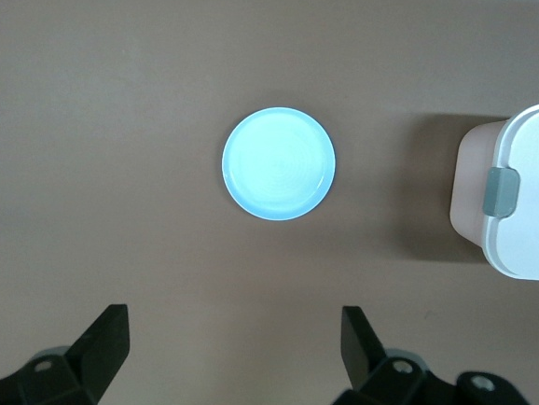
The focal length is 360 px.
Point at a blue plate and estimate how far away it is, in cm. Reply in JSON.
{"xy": [278, 162], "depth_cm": 60.8}
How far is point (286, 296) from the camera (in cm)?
65.0
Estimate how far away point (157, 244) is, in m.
0.630
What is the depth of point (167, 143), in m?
0.605
